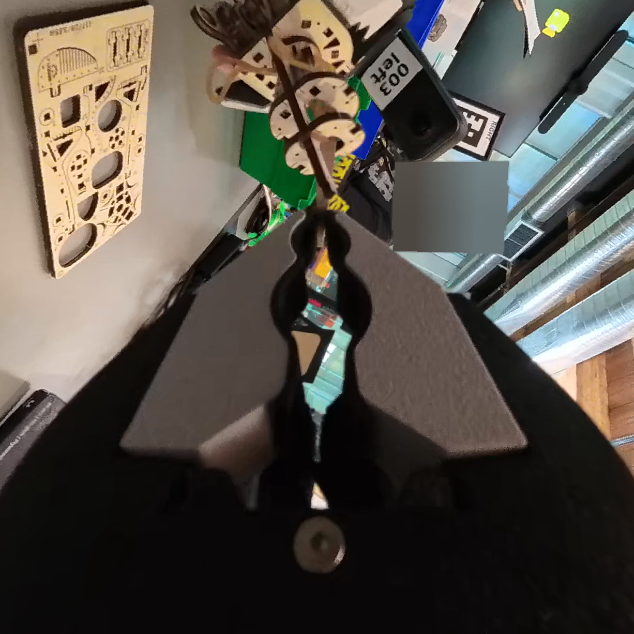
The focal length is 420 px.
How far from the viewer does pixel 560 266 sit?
3.88 m

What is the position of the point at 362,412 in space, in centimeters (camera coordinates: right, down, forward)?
(0.8, 1.5, 7.3)

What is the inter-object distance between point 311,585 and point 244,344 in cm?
4.4

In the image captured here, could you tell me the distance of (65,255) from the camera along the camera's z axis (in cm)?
28.7

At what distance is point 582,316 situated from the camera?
3.43m

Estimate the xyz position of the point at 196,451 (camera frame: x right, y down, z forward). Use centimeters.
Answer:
(-1.8, 2.0, 6.7)

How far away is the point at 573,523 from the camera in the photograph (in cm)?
5.9

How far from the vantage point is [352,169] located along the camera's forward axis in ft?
4.02

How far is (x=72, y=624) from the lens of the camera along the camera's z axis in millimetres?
49

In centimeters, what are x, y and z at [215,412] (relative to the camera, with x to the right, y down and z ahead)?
(-1.7, 1.5, 7.3)

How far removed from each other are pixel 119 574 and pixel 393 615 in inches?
1.21

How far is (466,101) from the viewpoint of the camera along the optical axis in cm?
172.9

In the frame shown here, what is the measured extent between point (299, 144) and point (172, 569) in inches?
4.91

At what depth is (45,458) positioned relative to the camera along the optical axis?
0.07 meters

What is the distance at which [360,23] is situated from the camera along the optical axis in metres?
0.16
